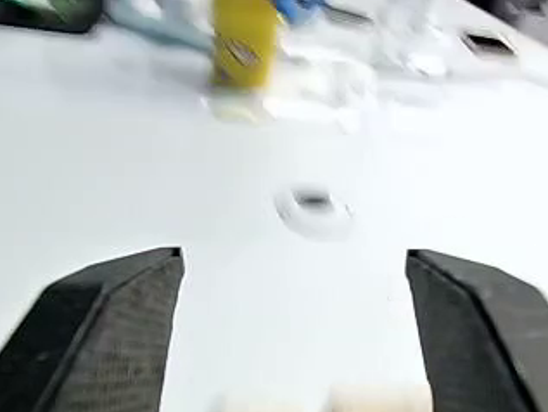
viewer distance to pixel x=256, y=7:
51.9 centimetres
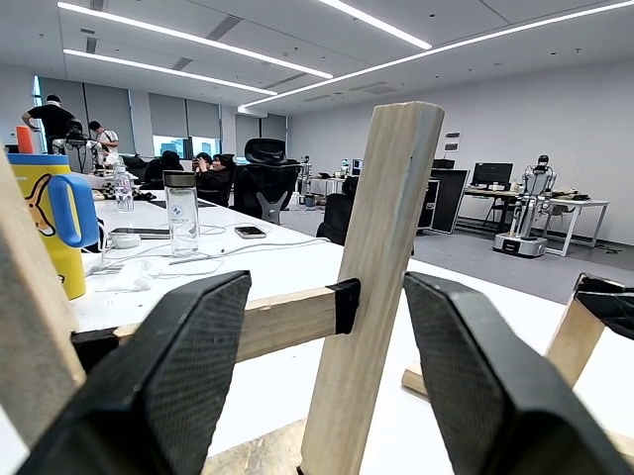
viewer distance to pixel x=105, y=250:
66.9 centimetres
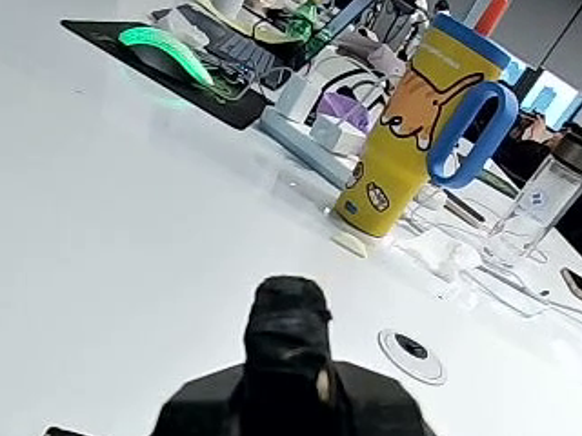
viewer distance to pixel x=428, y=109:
57.7 centimetres
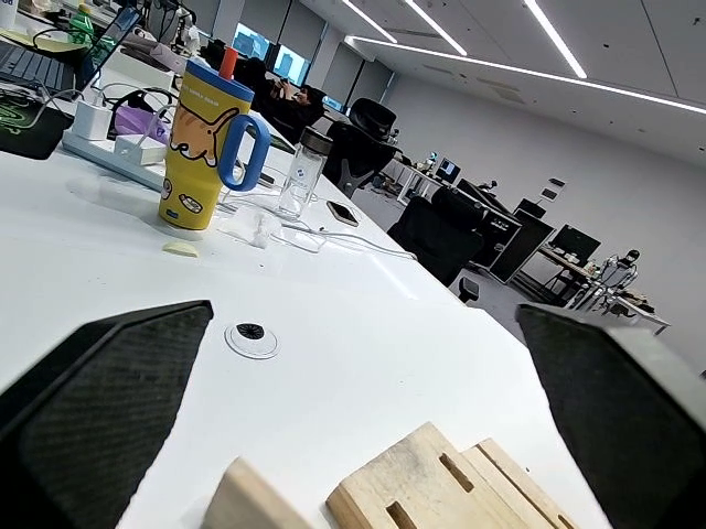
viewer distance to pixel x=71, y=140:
51.9 centimetres
